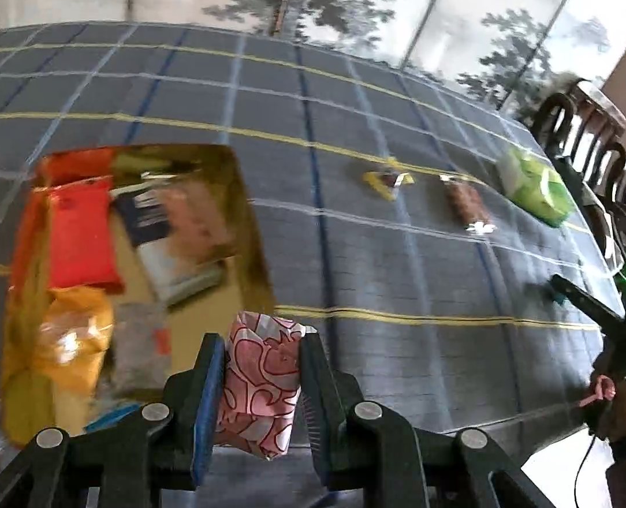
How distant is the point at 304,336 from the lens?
0.115 m

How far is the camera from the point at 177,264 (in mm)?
252

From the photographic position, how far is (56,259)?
222 mm

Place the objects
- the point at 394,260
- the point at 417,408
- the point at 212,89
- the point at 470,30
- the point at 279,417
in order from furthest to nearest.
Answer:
the point at 470,30, the point at 212,89, the point at 394,260, the point at 417,408, the point at 279,417

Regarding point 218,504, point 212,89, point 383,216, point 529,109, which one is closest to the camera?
point 218,504

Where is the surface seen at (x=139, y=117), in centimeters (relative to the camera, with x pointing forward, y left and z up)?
(35.9, 19.9, 16.2)

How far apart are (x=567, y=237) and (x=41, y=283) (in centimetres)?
75.5

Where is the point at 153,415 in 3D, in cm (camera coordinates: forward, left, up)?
(6.8, 3.5, -3.7)

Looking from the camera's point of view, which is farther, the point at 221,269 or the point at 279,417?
the point at 221,269

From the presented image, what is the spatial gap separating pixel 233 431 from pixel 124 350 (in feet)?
0.426

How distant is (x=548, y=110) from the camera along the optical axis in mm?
1242

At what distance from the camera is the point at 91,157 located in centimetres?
25.7

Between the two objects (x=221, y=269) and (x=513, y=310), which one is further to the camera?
(x=513, y=310)

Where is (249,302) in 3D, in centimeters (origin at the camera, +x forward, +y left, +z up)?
(27.0, 4.9, -3.8)

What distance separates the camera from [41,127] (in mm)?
305

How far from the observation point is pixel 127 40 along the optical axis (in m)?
0.462

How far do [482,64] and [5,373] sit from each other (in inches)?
61.24

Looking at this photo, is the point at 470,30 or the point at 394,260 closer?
the point at 394,260

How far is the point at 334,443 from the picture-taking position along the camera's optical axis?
0.230 feet

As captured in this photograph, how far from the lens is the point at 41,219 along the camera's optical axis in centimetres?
23.1

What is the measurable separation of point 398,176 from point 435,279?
0.414ft

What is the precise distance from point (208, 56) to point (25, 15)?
91.0 cm

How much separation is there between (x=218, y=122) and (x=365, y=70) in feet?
1.209
